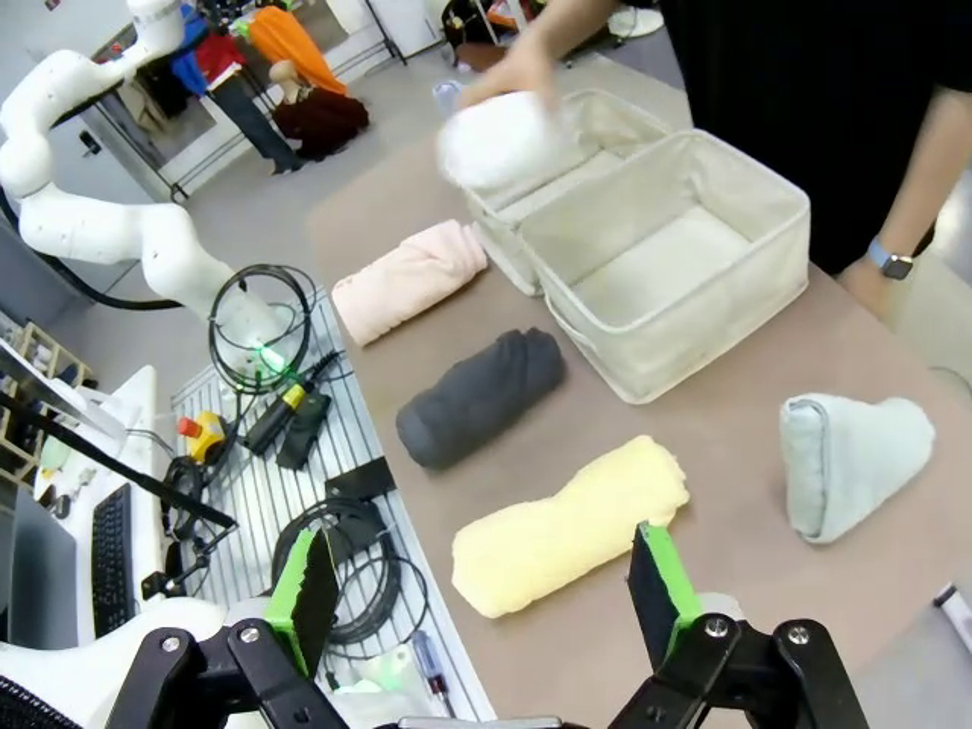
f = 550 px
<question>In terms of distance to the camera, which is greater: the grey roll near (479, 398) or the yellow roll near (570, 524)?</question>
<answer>the grey roll</answer>
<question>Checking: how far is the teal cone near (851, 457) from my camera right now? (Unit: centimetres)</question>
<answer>approx. 37.0 cm</answer>
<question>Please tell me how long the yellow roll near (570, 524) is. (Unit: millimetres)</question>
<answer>approx. 242 mm</answer>
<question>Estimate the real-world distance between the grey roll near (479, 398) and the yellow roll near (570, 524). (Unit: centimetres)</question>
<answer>approx. 18.6 cm</answer>
